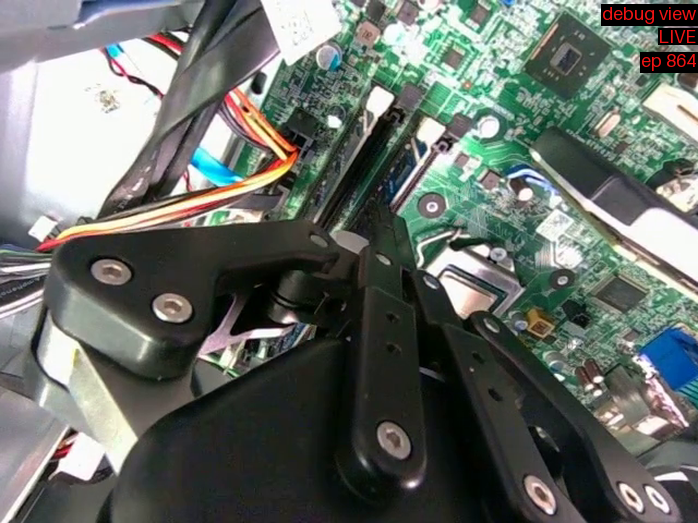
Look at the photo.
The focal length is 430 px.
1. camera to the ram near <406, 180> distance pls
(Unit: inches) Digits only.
6.3
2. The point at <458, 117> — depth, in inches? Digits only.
5.7
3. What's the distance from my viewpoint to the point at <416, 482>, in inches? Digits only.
2.4
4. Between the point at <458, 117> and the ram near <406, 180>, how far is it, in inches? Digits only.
1.1
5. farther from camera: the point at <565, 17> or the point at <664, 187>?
point at <664, 187>
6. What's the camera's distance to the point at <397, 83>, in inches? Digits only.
6.2
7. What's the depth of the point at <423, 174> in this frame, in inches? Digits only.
6.8
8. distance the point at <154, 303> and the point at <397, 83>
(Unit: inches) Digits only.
4.8
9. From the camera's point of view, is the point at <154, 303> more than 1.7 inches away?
Yes
